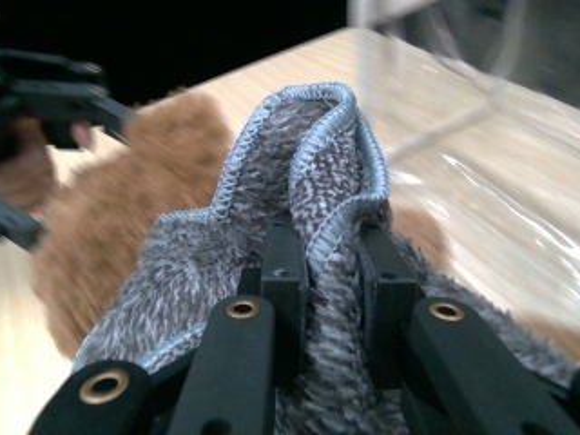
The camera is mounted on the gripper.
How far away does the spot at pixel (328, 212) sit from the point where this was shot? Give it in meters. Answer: 0.091 m.
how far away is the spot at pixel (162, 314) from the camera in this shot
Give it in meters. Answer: 0.092 m.
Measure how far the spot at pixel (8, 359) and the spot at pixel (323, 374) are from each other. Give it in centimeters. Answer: 31.1 cm.
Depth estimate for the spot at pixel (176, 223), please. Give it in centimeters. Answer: 12.3 cm.
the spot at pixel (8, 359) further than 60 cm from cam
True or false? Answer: False.
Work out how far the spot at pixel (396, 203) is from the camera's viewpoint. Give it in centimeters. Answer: 34.8 cm.
